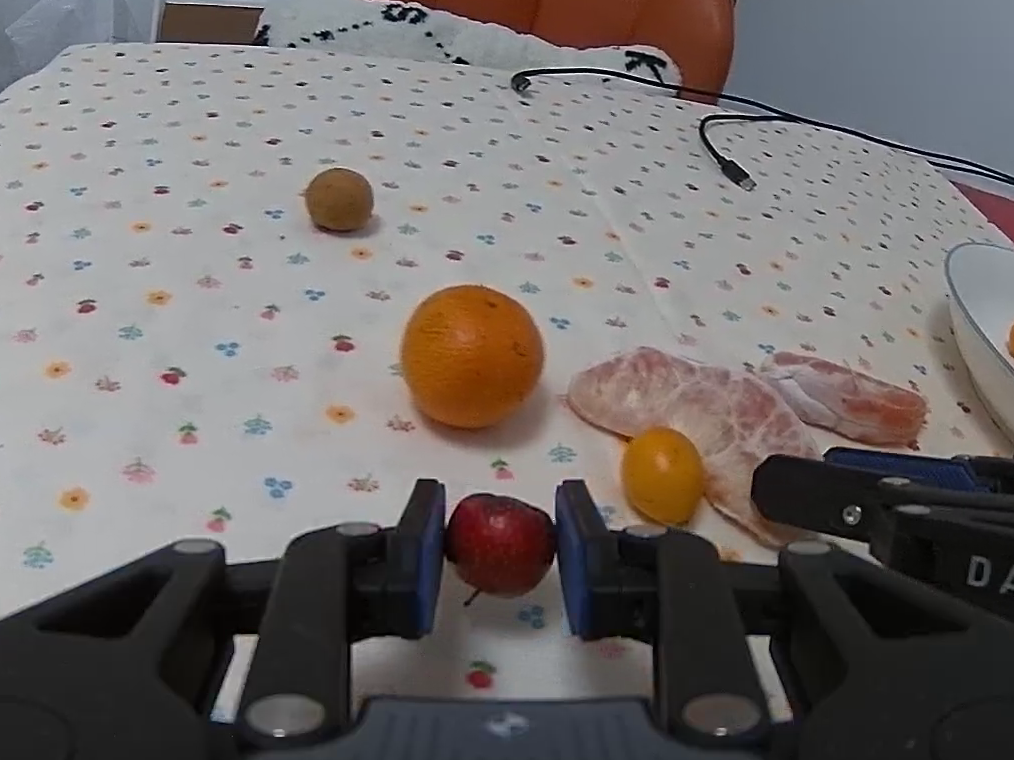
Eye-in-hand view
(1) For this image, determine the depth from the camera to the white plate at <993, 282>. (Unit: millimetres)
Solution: 349 mm
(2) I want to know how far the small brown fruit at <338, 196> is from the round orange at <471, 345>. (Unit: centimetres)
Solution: 11.3 cm
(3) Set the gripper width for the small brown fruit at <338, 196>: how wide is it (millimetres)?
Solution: 27 mm
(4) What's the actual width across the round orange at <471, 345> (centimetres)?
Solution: 4.0 cm
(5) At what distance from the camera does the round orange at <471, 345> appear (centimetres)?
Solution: 20.1 cm
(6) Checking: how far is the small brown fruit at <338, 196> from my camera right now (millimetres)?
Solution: 282 mm
